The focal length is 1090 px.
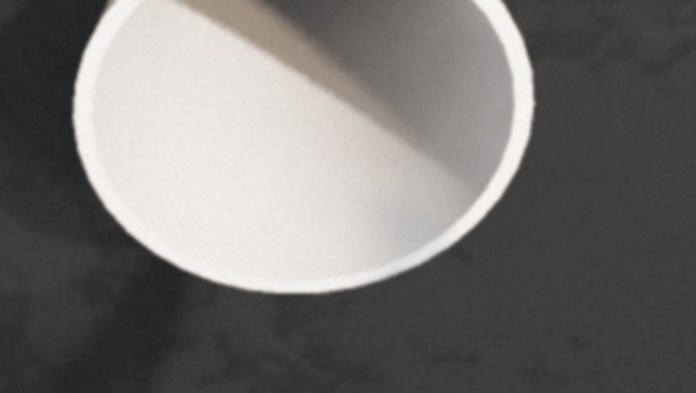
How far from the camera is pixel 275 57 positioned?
0.900 feet

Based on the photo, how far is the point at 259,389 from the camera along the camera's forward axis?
1.326ft

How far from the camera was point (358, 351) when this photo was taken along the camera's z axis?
395mm

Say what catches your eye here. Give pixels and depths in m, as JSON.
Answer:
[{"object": "cup", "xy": [299, 57], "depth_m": 0.275}]

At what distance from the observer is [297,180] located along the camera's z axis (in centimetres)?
24.4

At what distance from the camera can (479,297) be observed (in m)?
0.382

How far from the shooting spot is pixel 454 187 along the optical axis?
22.2 centimetres

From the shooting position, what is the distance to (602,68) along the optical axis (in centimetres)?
32.7

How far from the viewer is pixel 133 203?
211 mm
